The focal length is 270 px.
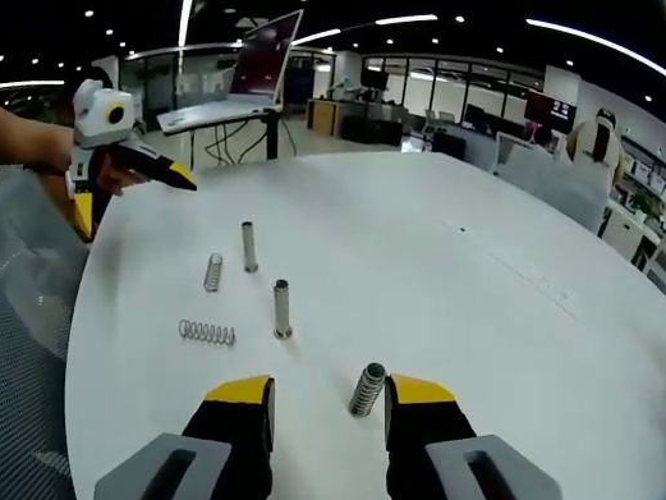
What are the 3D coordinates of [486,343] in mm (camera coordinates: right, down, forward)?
(159, 93, 236)

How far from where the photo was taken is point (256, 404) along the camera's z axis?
79mm

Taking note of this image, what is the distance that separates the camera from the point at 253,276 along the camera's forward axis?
29.3 cm

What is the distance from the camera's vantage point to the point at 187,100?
421.6 centimetres

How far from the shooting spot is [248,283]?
0.28 meters

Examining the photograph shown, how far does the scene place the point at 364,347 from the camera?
227mm

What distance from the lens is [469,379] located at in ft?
0.66

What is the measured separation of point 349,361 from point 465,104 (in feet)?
18.89

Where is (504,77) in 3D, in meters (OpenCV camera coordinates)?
(3.312, -3.332, 3.646)

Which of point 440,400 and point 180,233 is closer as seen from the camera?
point 440,400

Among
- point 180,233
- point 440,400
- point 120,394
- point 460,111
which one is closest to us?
point 440,400

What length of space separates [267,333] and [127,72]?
20.688 ft

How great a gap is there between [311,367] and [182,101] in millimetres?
5810

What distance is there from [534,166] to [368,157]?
2.212ft

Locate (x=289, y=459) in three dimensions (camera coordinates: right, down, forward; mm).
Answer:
(-27, 137, 137)

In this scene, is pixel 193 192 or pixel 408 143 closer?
pixel 193 192

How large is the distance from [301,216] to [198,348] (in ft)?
0.88

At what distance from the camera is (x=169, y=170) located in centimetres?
29.3

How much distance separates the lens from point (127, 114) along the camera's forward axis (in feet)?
0.71

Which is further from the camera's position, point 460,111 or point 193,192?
point 460,111

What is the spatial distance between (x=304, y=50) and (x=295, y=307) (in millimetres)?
6289

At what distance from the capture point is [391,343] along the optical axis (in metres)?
0.23

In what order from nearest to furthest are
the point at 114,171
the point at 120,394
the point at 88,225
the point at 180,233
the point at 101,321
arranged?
the point at 120,394, the point at 88,225, the point at 101,321, the point at 114,171, the point at 180,233
